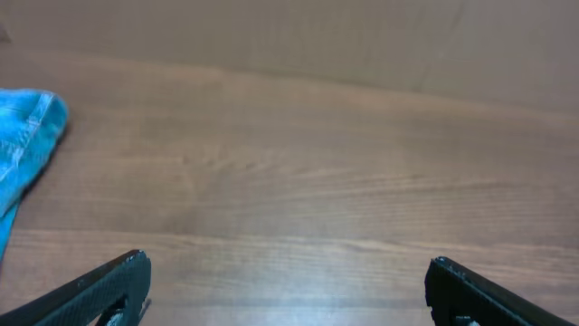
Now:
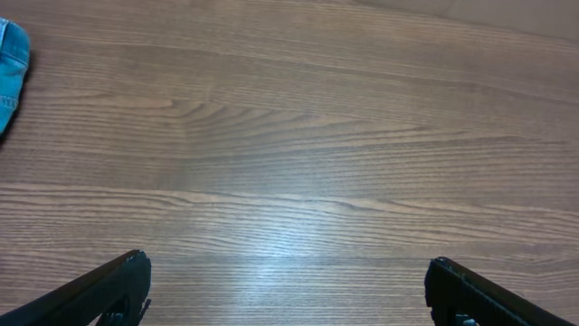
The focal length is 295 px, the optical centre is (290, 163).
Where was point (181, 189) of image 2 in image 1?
[188, 233]
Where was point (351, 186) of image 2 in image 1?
[355, 228]
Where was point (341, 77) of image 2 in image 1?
[336, 137]
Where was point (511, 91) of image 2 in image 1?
[493, 145]
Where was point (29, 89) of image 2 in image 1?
[60, 150]
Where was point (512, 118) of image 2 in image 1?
[500, 166]
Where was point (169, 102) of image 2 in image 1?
[181, 160]
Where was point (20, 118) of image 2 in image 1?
[47, 173]
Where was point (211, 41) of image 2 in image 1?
[220, 112]
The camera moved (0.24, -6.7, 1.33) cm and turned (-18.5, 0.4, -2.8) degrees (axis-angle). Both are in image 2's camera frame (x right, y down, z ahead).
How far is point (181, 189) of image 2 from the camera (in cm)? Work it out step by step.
Match in image 1: (188, 233)
Lens distortion: small
Without the rotation = (188, 233) rotated by (18.5, -0.4, 2.8) degrees = (187, 131)
Shift in y = 131 - 189 = -58 px
Pixels from centre = 131 - 163 = -32 px
Depth = (focal length × move down - pixels from centre × move ahead) / shift = (295 × (-6.7) - (-32) × 1.33) / (-58) = (-1976.5 - (-42.56)) / (-58) = -1933.94 / (-58) = 33.3 cm
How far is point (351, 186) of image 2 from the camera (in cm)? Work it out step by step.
Match in image 1: (355, 228)
Lens distortion: small
Without the rotation = (355, 228) rotated by (18.5, -0.4, 2.8) degrees = (351, 135)
Shift in y = 135 - 186 = -51 px
Pixels from centre = 135 - 163 = -28 px
Depth = (focal length × move down - pixels from centre × move ahead) / shift = (295 × (-6.7) - (-28) × 1.33) / (-51) = (-1976.5 - (-37.24)) / (-51) = -1939.26 / (-51) = 38.0 cm
